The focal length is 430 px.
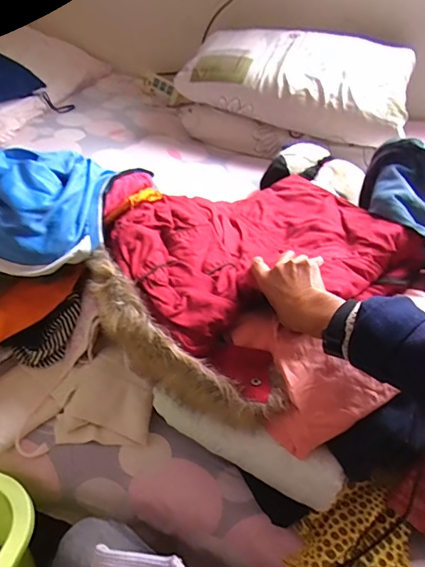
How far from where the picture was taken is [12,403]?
0.649 metres

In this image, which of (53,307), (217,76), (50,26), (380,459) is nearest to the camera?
(380,459)

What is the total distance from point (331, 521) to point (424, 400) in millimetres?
251

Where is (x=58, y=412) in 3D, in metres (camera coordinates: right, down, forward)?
(-0.232, 0.194, 0.640)

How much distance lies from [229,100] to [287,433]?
94.0cm

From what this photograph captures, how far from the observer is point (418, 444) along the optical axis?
501 mm

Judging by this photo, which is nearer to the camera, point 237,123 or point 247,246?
point 247,246

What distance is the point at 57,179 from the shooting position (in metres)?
0.642

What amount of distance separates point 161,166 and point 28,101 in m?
0.455

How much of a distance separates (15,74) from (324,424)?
1316mm

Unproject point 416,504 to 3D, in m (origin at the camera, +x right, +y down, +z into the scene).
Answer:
(0.254, 0.275, 0.535)

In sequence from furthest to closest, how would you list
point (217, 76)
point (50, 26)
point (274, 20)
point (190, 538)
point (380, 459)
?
1. point (50, 26)
2. point (274, 20)
3. point (217, 76)
4. point (190, 538)
5. point (380, 459)

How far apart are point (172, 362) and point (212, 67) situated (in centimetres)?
90.6

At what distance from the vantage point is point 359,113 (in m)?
1.084

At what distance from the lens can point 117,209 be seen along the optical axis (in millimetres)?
655

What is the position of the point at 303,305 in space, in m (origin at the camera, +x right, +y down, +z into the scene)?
(0.103, 0.025, 0.490)

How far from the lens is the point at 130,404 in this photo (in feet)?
2.082

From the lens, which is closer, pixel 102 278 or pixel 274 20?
pixel 102 278

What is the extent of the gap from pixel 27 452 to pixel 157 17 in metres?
1.440

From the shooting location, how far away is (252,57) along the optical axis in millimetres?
1146

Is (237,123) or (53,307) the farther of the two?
(237,123)

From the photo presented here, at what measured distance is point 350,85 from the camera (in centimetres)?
109.1

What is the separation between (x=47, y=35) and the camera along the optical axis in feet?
4.943
